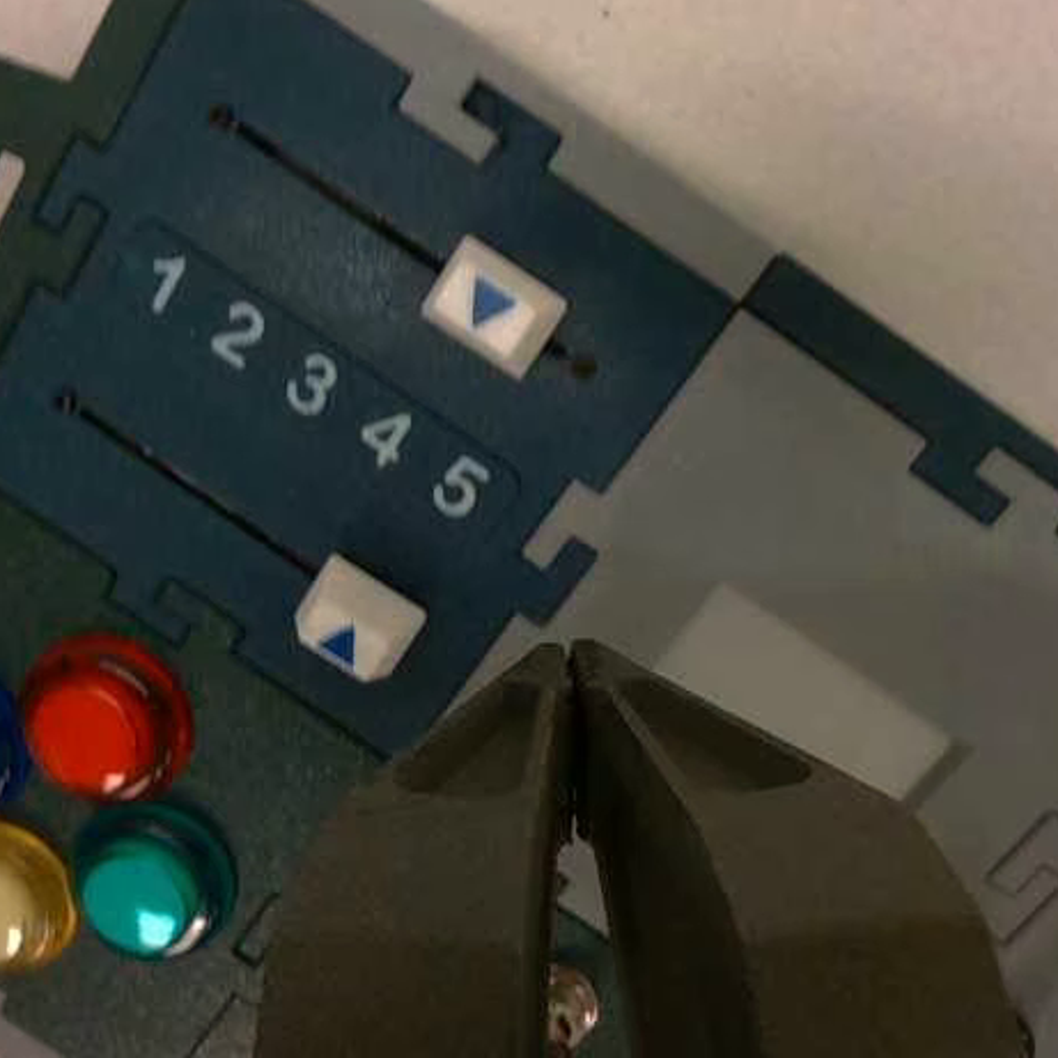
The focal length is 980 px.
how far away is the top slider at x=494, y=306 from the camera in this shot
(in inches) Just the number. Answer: 5.5
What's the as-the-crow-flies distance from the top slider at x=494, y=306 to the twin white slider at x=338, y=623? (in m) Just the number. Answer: 0.055
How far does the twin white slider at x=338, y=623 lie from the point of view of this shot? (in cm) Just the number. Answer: 15.3
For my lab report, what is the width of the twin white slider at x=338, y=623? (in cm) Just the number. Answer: 1.9
